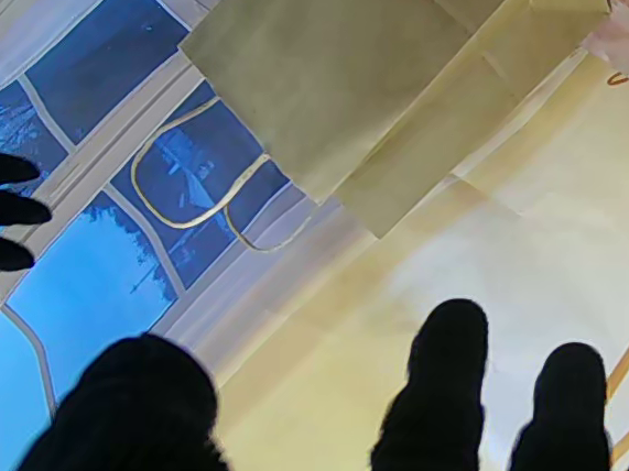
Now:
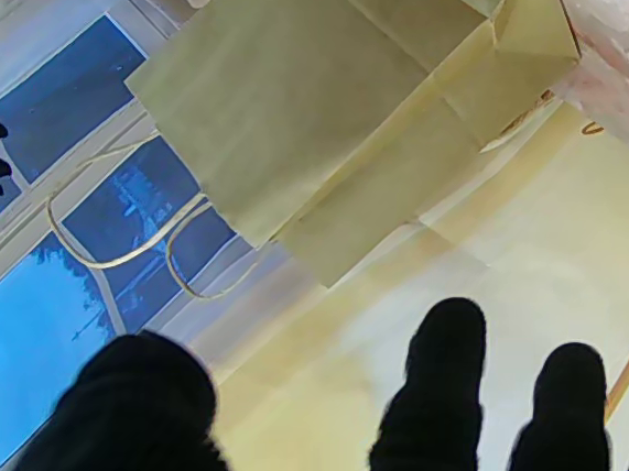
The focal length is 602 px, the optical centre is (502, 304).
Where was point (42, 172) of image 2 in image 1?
[87, 133]
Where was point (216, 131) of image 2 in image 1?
[272, 93]
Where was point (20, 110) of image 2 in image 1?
[58, 73]
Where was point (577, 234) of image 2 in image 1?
[605, 183]
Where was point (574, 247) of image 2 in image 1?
[602, 195]
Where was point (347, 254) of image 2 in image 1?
[395, 207]
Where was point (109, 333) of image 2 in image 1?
[163, 288]
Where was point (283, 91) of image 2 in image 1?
[333, 53]
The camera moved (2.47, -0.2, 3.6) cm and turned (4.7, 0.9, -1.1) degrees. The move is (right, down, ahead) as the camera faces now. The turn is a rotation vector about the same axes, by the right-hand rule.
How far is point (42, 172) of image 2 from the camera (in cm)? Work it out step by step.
In image 1: (87, 133)
Lens distortion: small
Corrected for the turn = (87, 133) rotated by (-4.7, -0.9, 1.1) degrees = (84, 176)
Parallax in x = 84 - 42 = 42 px
Pixels from centre = 84 - 502 = -418 px
Depth = (focal length * move right - pixels from centre * move ahead) / parallax = (602 * 2.47 - (-418) * 3.6) / 42 = (1486.94 - (-1504.8)) / 42 = 2991.74 / 42 = 71.2 cm
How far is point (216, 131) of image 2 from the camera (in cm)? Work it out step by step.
In image 1: (272, 93)
Lens distortion: small
Corrected for the turn = (272, 93) rotated by (-4.7, -0.9, 1.1) degrees = (271, 142)
Parallax in x = 271 - 216 = 55 px
Pixels from centre = 271 - 502 = -231 px
Depth = (focal length * move right - pixels from centre * move ahead) / parallax = (602 * 2.47 - (-231) * 3.6) / 55 = (1486.94 - (-831.6)) / 55 = 2318.54 / 55 = 42.2 cm
